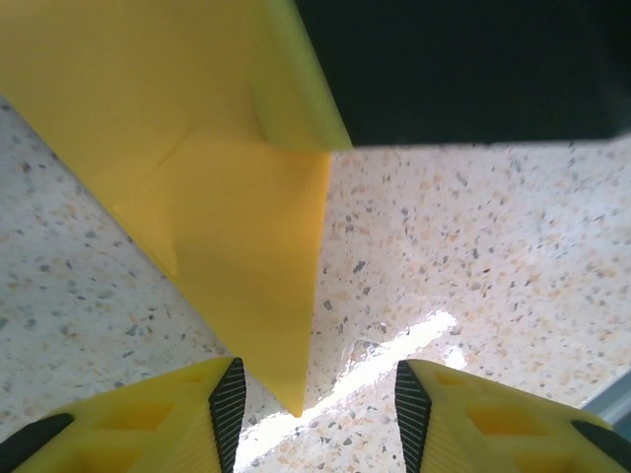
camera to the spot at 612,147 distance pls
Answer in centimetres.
16.8
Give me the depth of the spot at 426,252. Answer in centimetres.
14.7
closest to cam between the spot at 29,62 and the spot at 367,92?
spot at 367,92
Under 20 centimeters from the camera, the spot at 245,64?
yes
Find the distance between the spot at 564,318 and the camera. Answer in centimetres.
15.9
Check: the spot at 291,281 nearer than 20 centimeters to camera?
yes
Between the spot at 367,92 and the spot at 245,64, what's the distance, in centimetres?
9.4
